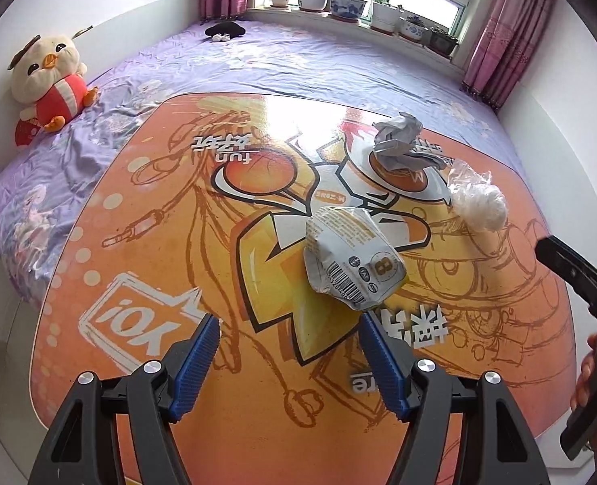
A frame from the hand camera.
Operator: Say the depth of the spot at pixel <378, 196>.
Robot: 19.5 centimeters.
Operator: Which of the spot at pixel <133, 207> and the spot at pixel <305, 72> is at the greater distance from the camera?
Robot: The spot at pixel <305, 72>.
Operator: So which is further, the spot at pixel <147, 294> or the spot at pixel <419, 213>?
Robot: The spot at pixel <419, 213>.
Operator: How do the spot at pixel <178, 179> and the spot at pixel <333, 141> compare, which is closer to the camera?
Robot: The spot at pixel <178, 179>.
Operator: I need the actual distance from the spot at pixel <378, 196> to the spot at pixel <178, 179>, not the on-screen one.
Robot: 16.4 centimeters.
